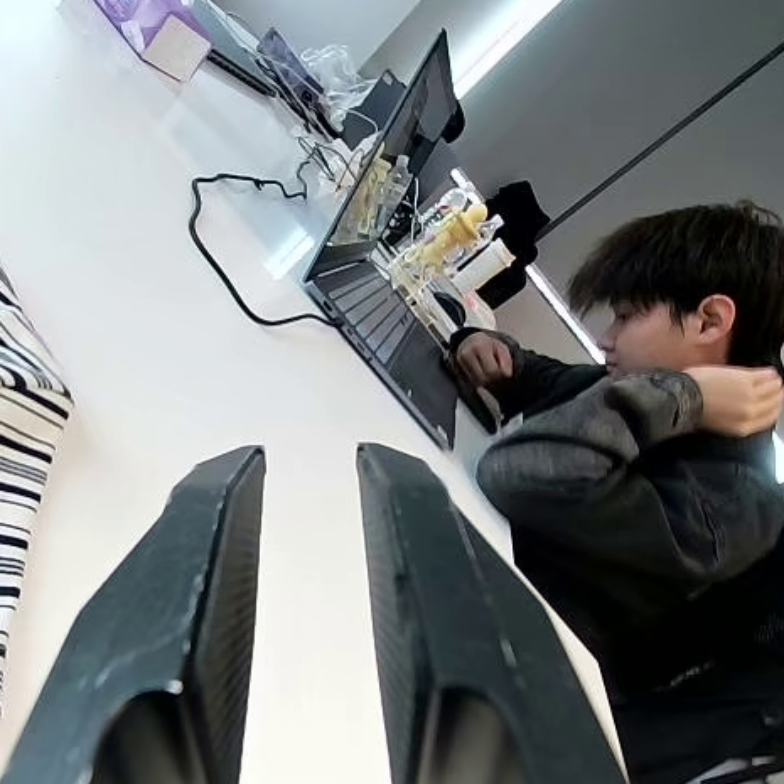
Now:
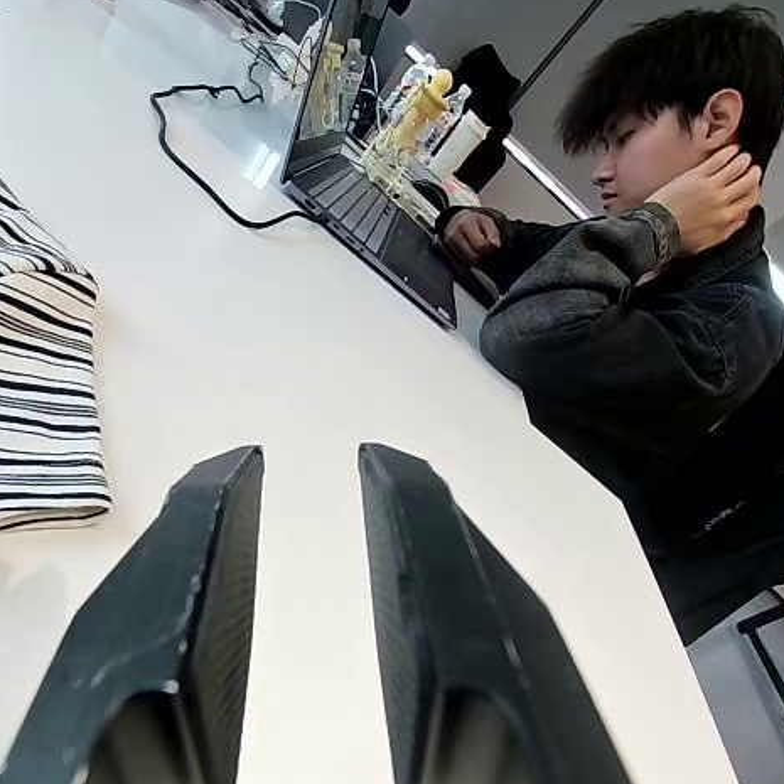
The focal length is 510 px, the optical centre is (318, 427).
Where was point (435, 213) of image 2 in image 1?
[451, 327]
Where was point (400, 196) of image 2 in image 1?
[418, 304]
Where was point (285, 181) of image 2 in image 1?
[308, 280]
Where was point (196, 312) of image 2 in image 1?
[178, 412]
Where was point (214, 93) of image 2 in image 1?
[259, 185]
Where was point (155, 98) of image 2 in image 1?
[197, 183]
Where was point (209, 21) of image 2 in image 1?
[274, 115]
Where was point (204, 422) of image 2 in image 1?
hidden
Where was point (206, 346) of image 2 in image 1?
[179, 452]
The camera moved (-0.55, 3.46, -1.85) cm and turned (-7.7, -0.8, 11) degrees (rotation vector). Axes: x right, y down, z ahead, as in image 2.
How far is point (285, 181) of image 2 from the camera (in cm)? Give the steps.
Match in image 1: (308, 280)
Lens distortion: small
With the camera's turn undone = (308, 280) rotated by (7.7, 0.8, -11) degrees = (279, 207)
Shift in y = 207 - 181 = 26 px
Pixels from centre = 207 - 427 = -220 px
Depth = (focal length * move down - pixels from centre * move ahead) / shift = (510 * 3.46 - (-220) * (-1.85)) / 26 = (1764.6 - 407) / 26 = 1357.6 / 26 = 52.2 cm
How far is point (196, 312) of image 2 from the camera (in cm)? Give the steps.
Match in image 1: (178, 412)
Lens distortion: small
With the camera's turn undone = (178, 412) rotated by (7.7, 0.8, -11) degrees = (177, 370)
Shift in y = 370 - 312 = 58 px
Pixels from centre = 370 - 427 = -57 px
Depth = (focal length * move down - pixels from centre * move ahead) / shift = (510 * 3.46 - (-57) * (-1.85)) / 58 = (1764.6 - 105.45) / 58 = 1659.15 / 58 = 28.6 cm
